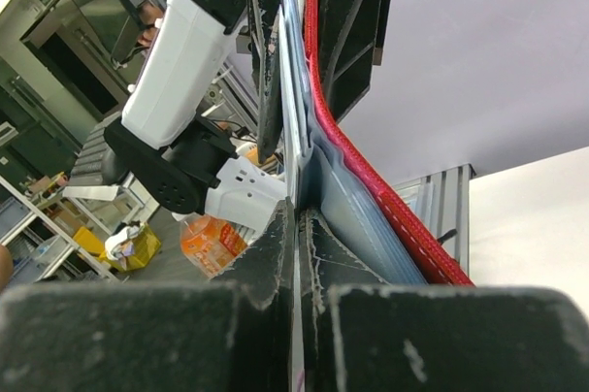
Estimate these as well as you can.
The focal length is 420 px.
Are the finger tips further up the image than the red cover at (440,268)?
Yep
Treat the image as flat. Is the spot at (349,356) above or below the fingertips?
Below
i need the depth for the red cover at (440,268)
0.098 m
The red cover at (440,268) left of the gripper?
Nope
